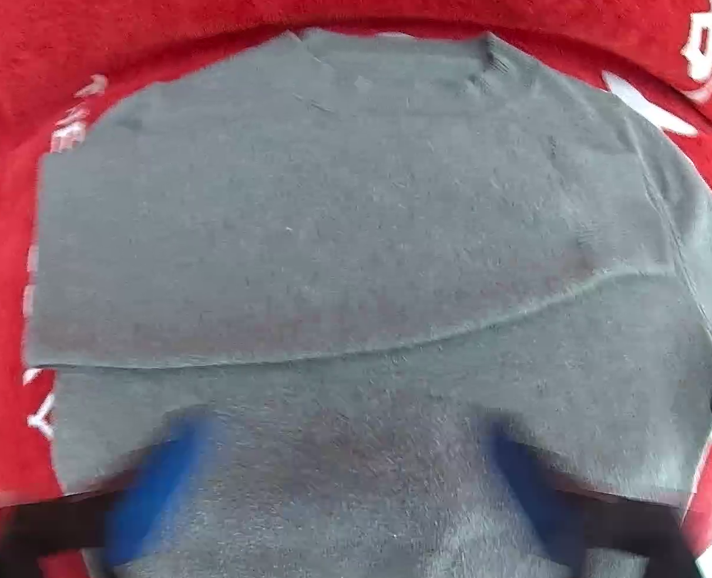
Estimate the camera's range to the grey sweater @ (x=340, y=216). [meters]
It's about 0.165 m away.
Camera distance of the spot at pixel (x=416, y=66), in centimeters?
Close to 18.6 cm.
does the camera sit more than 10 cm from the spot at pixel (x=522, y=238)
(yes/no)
yes
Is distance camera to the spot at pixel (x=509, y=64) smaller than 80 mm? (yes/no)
no
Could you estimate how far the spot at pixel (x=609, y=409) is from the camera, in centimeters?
The camera is 15.1 cm from the spot at pixel (x=609, y=409).
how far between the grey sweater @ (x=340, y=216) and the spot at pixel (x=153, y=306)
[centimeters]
Somewhere around 10.0 cm.
